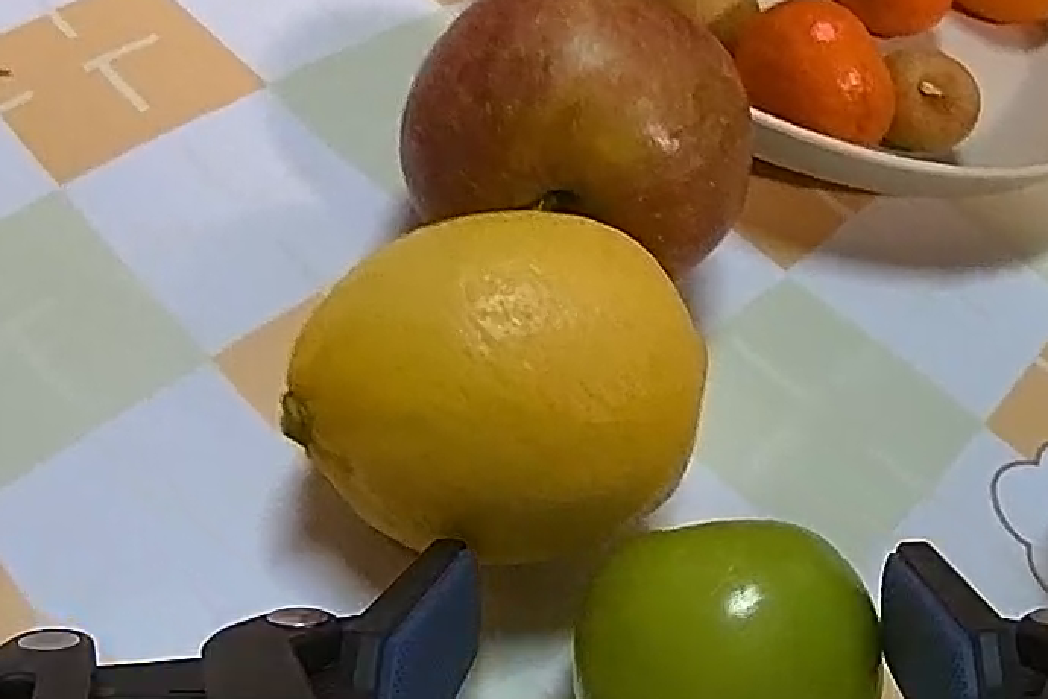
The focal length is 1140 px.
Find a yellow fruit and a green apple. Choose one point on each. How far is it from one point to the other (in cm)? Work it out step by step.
Yellow fruit: pixel (500, 386), depth ≈ 15.3 cm
Green apple: pixel (728, 681), depth ≈ 13.0 cm
Difference in the image plane ≈ 4.5 cm
Depth difference = 15.3 - 13.0 = 2.3 cm
Total distance = √(difference in the image plane² + depth difference²) = √(4.5² + 2.3²) = 5.1 cm
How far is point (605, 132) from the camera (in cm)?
18.6
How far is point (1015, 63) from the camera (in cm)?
32.9
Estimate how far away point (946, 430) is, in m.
0.233
